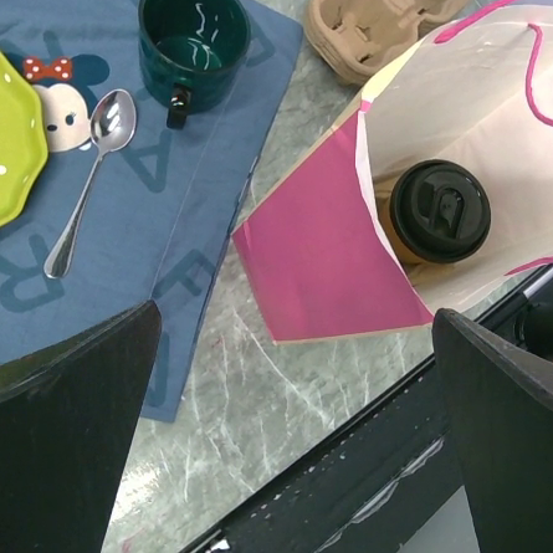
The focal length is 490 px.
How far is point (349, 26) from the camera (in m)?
0.522
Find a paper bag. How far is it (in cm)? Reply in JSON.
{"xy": [480, 100], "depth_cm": 36.9}
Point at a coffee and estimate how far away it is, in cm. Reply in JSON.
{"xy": [435, 216], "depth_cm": 39.3}
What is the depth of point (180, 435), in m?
0.410
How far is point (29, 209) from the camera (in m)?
0.395
